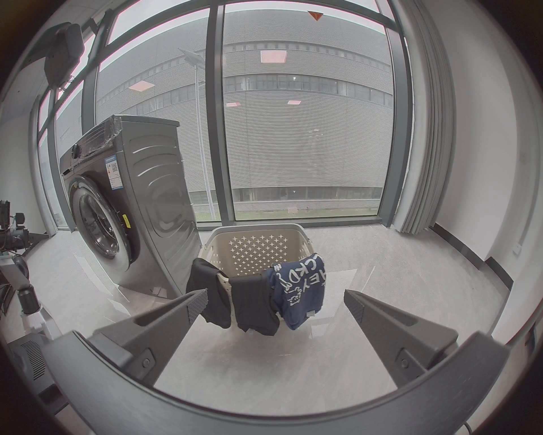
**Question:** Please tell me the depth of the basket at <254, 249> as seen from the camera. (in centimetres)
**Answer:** 65.8 cm.

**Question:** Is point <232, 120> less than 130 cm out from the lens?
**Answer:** Yes.

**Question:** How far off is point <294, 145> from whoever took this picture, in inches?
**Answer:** 40.5 in.

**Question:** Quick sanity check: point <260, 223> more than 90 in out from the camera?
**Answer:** No.

